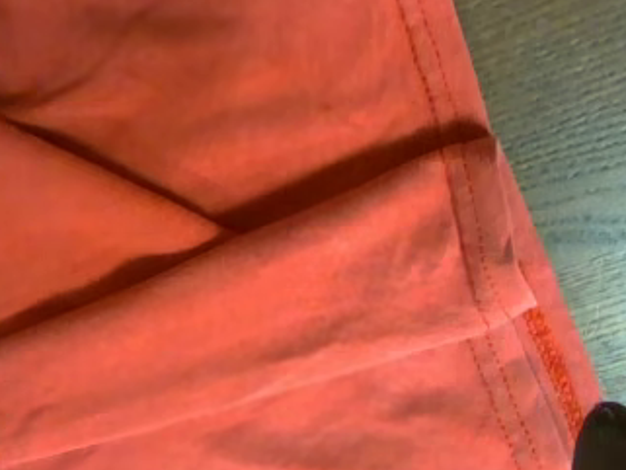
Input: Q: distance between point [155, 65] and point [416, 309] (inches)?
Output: 4.4 in.
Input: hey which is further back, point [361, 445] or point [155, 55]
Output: Point [361, 445].
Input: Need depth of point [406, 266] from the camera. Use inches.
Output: 7.9 in.
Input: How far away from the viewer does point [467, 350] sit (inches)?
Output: 8.4 in.
